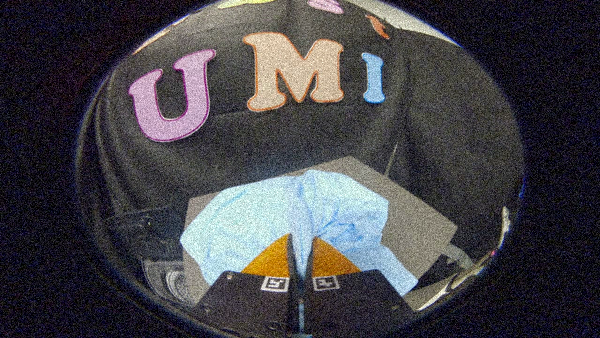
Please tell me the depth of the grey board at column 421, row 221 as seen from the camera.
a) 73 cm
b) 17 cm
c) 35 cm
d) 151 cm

b

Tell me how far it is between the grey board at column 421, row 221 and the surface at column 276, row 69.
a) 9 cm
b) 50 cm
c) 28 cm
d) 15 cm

b

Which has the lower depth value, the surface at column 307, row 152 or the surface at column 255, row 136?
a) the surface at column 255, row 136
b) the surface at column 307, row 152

a

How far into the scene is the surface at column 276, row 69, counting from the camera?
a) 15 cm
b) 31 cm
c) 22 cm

b

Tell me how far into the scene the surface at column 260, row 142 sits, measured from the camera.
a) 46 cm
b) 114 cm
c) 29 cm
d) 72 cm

a

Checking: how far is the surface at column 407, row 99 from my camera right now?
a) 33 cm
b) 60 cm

b

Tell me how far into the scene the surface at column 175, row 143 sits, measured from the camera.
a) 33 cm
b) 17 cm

a

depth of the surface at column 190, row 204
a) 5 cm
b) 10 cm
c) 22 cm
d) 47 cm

c

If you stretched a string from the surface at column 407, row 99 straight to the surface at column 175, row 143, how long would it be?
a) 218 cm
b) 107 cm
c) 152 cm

b

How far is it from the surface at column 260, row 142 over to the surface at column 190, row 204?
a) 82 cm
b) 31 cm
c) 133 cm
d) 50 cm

b

